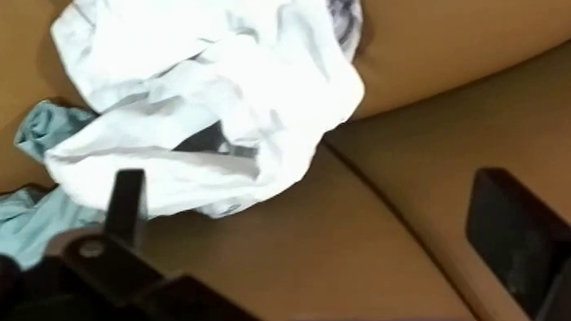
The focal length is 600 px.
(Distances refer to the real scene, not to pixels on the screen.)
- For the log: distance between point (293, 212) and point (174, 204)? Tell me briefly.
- Approximately 250 mm.
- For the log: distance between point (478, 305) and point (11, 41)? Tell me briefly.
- Approximately 567 mm.
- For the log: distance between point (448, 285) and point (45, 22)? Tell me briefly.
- Approximately 523 mm.
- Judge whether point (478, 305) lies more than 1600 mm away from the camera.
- No
